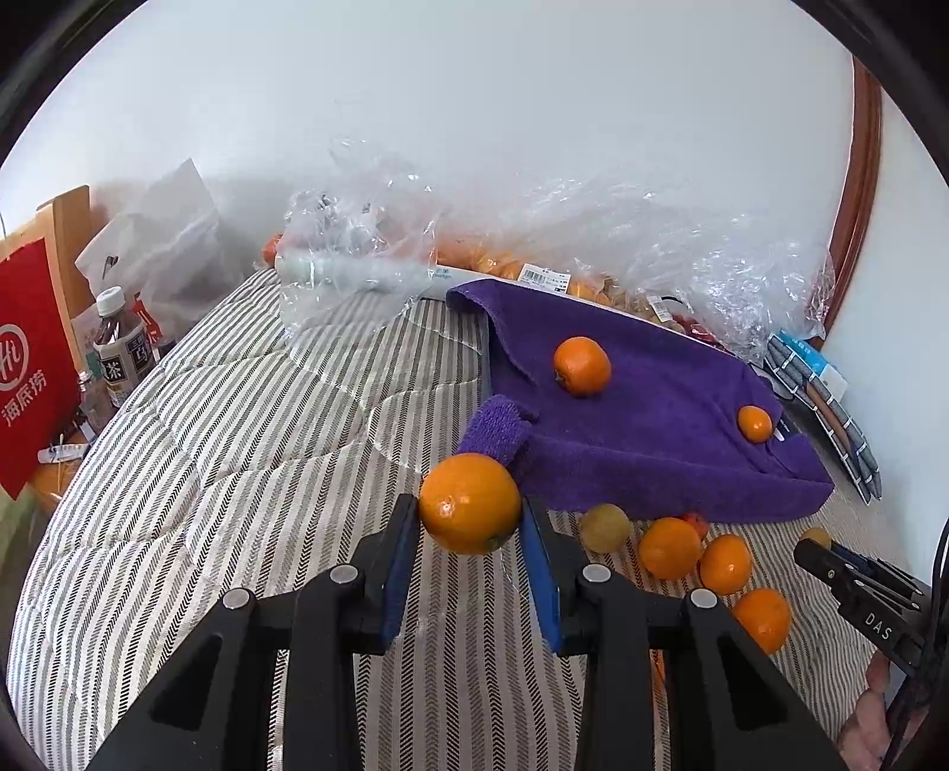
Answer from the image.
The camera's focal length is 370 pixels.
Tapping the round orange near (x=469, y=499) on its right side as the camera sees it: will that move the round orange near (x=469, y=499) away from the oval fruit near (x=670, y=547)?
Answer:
yes
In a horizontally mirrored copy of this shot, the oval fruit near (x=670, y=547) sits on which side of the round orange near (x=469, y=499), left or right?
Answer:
left
